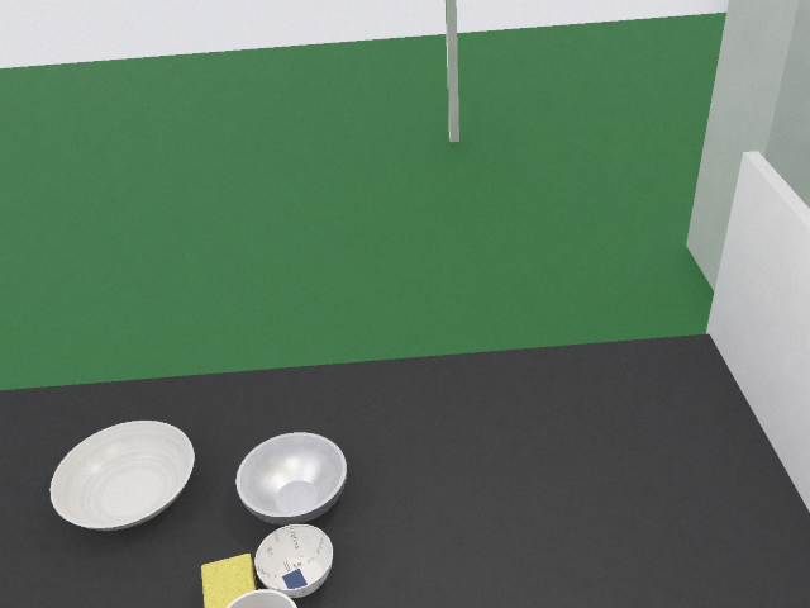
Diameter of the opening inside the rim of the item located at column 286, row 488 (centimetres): 13.0
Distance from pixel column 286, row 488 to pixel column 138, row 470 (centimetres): 21.3
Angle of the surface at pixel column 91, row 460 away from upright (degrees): 42
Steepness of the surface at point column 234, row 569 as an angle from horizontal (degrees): 0
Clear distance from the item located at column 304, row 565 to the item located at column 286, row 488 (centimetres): 1.0
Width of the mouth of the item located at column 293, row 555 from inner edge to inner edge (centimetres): 8.7
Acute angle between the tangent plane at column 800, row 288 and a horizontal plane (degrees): 90
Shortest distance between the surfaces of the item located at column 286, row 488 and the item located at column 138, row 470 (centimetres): 6.3
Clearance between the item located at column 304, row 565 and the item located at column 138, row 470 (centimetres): 14.2
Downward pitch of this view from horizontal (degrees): 37
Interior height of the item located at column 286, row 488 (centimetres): 4.7
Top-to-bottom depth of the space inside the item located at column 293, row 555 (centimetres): 3.9
